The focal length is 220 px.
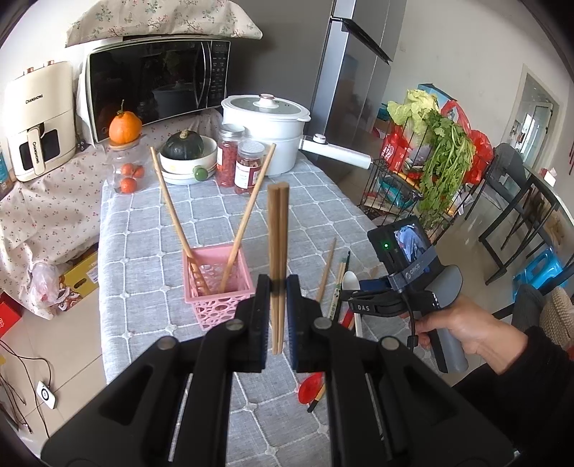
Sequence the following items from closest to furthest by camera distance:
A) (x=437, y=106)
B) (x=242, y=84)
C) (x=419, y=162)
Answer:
(x=437, y=106) → (x=419, y=162) → (x=242, y=84)

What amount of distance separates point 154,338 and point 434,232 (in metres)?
0.699

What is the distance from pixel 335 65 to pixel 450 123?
415 millimetres

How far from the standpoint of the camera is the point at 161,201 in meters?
0.452

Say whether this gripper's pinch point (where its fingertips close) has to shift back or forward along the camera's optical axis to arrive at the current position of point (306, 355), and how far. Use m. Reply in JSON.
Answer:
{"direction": "back", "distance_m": 0.062}

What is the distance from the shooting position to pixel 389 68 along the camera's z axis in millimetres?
985

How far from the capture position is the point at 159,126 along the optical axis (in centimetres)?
56.8

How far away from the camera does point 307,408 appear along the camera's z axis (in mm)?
213

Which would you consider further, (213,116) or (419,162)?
(213,116)

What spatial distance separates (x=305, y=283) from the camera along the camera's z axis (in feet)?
1.216

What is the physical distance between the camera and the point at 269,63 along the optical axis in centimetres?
67.2

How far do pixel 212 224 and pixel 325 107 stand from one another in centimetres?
54.2

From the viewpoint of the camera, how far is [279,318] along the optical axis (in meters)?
0.135

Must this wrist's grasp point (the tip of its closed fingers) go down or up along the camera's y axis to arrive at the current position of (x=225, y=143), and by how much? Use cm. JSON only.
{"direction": "up", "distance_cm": 21.7}

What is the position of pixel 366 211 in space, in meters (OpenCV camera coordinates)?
(0.297, -0.047, 0.693)

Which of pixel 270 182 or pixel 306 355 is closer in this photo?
pixel 306 355

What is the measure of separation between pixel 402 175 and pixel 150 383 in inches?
25.62

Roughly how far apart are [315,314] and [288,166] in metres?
0.545

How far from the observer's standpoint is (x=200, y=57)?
48.4cm

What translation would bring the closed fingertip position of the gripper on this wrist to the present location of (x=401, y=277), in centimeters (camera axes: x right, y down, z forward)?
(13.1, 1.9, 7.1)

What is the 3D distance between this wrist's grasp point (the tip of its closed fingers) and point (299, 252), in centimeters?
29.3

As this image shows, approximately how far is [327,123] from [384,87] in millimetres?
815

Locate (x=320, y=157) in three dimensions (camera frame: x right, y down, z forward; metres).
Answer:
(0.162, -0.260, 0.796)

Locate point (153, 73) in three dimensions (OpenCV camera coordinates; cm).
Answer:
(-33.0, -40.7, 41.4)

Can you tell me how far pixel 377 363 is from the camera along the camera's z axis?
6.2 cm

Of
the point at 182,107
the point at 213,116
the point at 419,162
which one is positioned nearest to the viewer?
the point at 419,162

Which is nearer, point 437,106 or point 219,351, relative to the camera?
point 219,351
